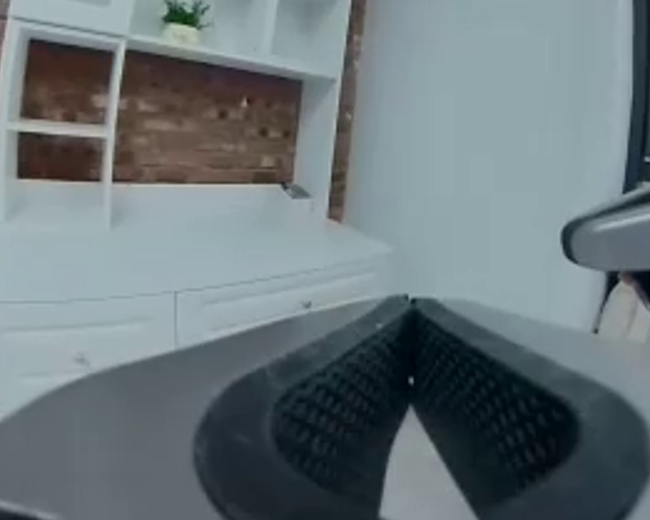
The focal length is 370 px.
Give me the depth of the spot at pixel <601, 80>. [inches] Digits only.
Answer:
30.6
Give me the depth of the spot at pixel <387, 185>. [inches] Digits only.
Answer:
61.3
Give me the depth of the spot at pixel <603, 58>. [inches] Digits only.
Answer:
29.5
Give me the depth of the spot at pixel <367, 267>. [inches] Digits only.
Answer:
43.4
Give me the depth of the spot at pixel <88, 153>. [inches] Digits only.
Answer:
45.4
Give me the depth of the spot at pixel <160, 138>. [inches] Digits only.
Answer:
49.9
